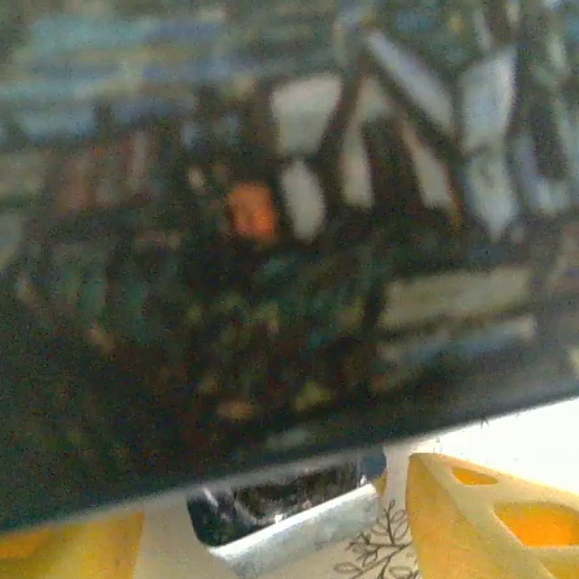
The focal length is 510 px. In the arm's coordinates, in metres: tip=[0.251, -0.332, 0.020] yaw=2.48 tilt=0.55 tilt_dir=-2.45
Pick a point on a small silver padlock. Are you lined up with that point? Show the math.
Small silver padlock: pixel (288, 515)
Going straight down, the gripper lands at: (275, 477)
Offset right in the image ≈ 0.000 m
Offset up in the image ≈ -0.001 m
Image right, in the arm's axes = (cos(yaw), sin(yaw)) = (cos(2.48), sin(2.48)) = (-0.789, 0.614)
Image up, in the arm's axes = (-sin(yaw), cos(yaw)) = (-0.614, -0.789)
Move = offset right * image right + offset up * image up = 0.000 * (-0.789, 0.614) + (-0.001) * (-0.614, -0.789) = (0.001, 0.001) m
Goal = tip + move = (0.251, -0.332) + (0.001, 0.001) = (0.252, -0.331) m
Distance to move = sqrt(0.001^2 + 0.001^2) = 0.001 m
Lined up (within 0.02 m)? 0.001 < 0.02, so yes
